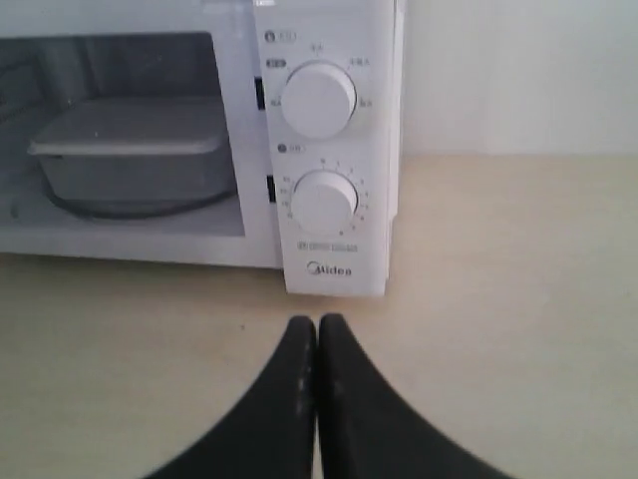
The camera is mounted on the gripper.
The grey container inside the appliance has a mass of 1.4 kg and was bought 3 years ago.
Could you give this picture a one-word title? Microwave
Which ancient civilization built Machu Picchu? The Inca
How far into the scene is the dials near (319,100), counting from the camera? Measured from the camera, the dials near (319,100) is 0.30m away.
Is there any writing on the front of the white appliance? Yes, there is writing on its front panel.
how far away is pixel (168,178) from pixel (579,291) The distance from pixel (579,291) to pixel (168,178) is 0.38m.
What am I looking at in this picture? A white kitchen appliance stands open on a pale wooden-looking surface, with a grey container inside it and dark gripper fingers in the foreground.
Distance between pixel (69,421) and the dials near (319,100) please Going straight from pixel (69,421) to the dials near (319,100) covers 0.27m.
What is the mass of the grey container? The grey container has a mass of 1.4 kg.
